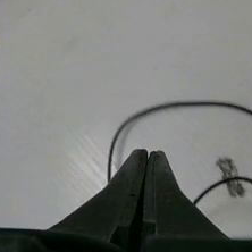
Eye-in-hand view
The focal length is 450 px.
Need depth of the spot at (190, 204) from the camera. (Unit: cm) 9.7 centimeters
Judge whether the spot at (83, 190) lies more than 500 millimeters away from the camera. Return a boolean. false
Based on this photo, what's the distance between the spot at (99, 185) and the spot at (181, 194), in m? 0.209 meters
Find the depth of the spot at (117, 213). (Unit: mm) 92 millimeters
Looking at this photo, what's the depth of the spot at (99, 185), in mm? 309 millimeters
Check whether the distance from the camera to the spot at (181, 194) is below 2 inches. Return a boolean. false
